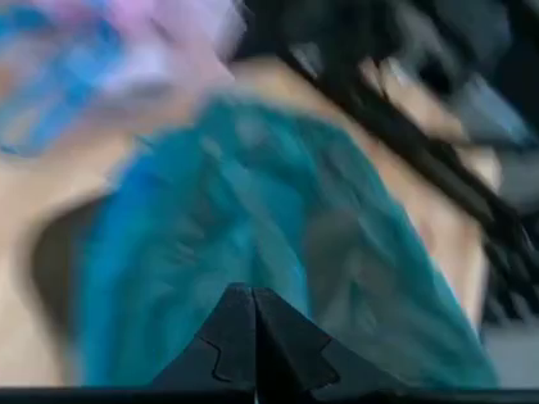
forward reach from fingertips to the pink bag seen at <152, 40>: 37.5 cm.
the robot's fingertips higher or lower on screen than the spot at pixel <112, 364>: Higher.
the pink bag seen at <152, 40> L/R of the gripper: Left.
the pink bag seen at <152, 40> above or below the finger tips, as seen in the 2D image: Above.
